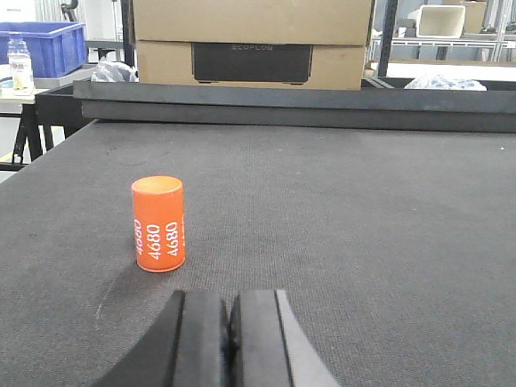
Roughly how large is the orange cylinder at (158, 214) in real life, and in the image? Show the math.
Real span ≈ 8.9 cm
Edges: (156, 175), (163, 271)
Span in the image = √((163 - 156)² + (271 - 175)²) = 96 px
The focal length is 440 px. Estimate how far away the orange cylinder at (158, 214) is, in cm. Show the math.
Distance from the camera = focal length × real span / span in the image = 440 × 8.9 / 96 = 40.8 cm
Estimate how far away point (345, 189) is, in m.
0.601
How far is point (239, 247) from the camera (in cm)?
44.7
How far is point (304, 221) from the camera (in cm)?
50.8
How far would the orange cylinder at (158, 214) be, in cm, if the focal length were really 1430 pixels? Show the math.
Distance from the camera = focal length × real span / span in the image = 1430 × 8.9 / 96 = 132.6 cm
